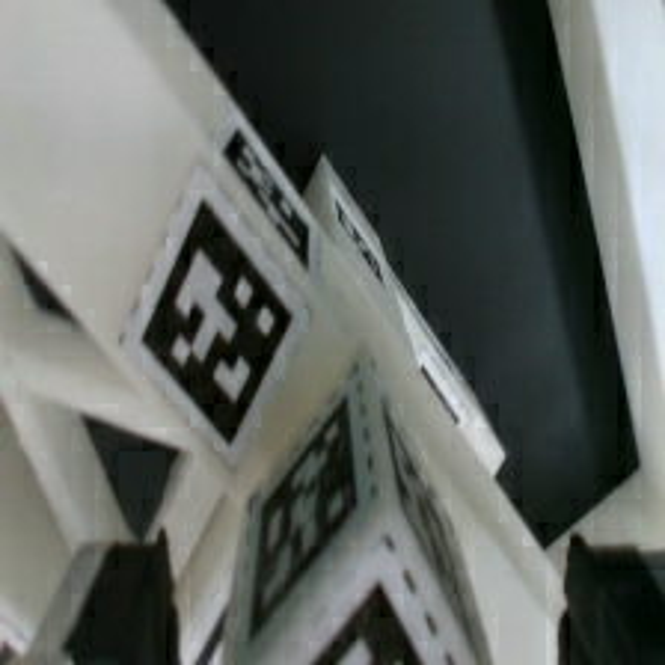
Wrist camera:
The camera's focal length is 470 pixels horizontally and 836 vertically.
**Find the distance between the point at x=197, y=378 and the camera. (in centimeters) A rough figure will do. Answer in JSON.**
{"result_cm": 9}

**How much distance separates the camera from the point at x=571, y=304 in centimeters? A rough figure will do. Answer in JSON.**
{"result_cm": 20}

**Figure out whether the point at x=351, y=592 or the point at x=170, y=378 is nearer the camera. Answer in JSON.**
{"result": "point at x=351, y=592"}

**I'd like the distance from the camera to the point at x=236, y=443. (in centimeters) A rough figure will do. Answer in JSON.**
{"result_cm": 9}

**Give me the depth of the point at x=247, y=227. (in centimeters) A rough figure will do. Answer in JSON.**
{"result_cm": 9}

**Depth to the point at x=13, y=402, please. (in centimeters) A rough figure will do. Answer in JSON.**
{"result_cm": 10}

